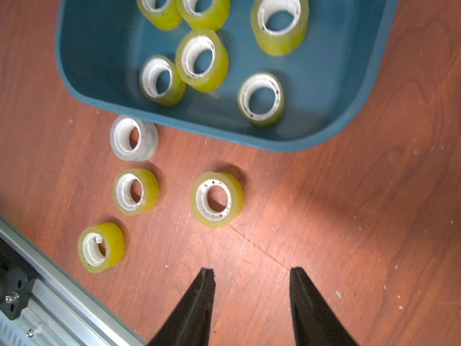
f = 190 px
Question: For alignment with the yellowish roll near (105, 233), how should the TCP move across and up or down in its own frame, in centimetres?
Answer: It's 16.5 cm left and 6.4 cm down.

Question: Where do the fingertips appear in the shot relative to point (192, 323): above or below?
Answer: In the shot, the fingertips are above point (192, 323).

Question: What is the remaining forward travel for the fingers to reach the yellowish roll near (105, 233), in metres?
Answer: Roughly 0.097 m.

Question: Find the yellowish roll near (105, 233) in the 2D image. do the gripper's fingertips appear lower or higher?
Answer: The gripper's fingertips are lower in the 2D image.

